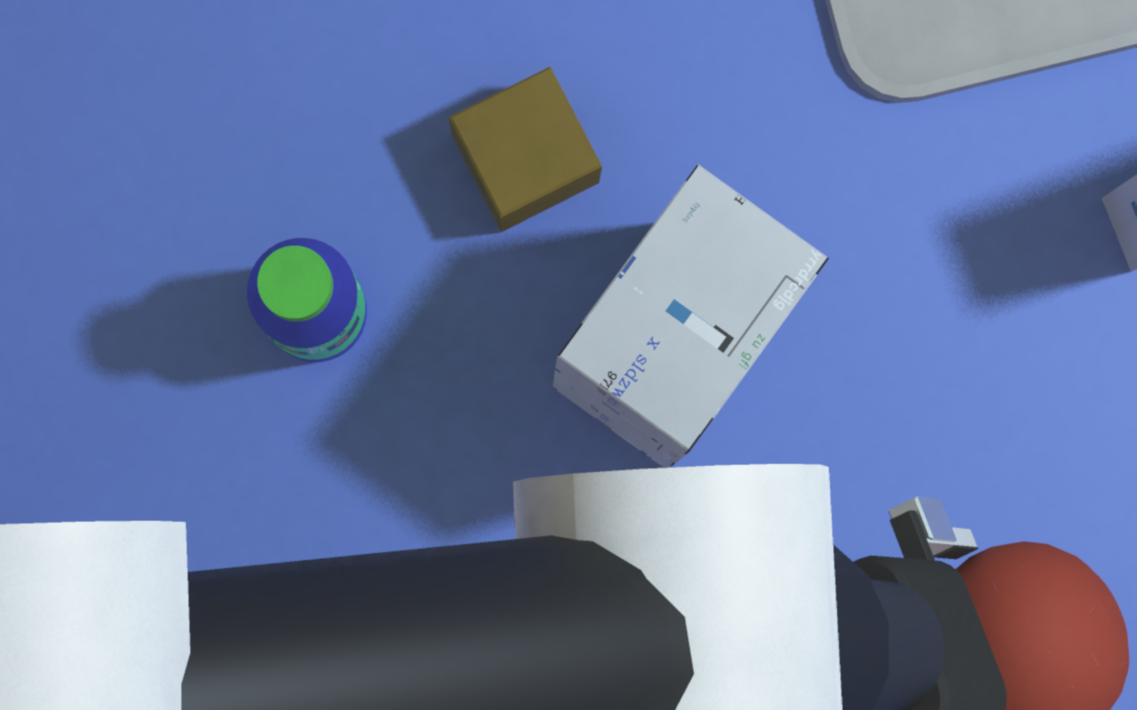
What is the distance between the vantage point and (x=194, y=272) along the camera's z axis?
1201 mm

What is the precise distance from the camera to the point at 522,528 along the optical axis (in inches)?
31.53

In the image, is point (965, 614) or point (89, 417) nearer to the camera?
point (965, 614)

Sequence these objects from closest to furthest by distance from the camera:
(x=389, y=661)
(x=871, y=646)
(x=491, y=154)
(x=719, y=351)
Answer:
(x=389, y=661) < (x=871, y=646) < (x=719, y=351) < (x=491, y=154)

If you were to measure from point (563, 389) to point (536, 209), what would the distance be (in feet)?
0.27

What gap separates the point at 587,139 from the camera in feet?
3.80

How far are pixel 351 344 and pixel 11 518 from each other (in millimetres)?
172

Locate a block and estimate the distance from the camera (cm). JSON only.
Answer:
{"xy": [526, 149], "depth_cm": 115.8}

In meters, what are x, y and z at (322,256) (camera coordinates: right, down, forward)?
(-0.103, -0.041, 1.106)

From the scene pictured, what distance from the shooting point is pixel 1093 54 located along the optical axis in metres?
1.21

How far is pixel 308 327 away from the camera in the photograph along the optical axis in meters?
1.10

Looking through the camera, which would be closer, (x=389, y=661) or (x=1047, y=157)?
(x=389, y=661)

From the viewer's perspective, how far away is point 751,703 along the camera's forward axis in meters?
0.76

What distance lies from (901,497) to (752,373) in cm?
8.7

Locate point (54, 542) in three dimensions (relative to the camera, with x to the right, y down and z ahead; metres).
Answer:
(-0.120, 0.044, 0.617)

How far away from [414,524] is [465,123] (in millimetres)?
182

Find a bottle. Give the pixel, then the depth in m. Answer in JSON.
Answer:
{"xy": [307, 299], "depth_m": 1.084}

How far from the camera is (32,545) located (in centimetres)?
61.5

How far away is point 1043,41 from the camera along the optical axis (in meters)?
1.21
